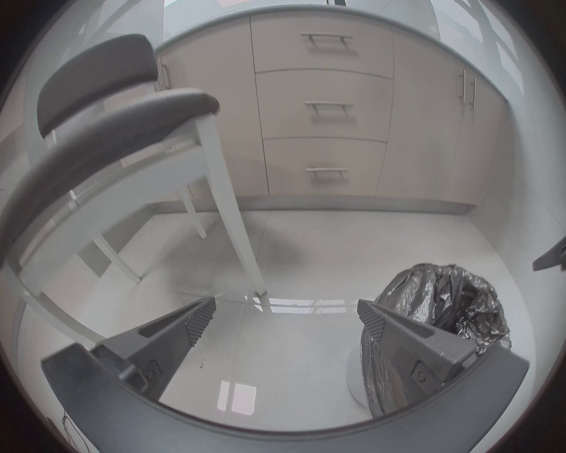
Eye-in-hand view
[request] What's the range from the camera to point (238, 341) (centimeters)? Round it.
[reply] 32 centimeters
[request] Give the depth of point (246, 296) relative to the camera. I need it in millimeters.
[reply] 412 millimeters
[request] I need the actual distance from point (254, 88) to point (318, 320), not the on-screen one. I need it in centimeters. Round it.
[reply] 71 centimeters
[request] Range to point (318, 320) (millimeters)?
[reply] 350 millimeters
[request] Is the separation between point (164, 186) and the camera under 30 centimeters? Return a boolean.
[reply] true
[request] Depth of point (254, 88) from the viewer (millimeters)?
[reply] 382 millimeters
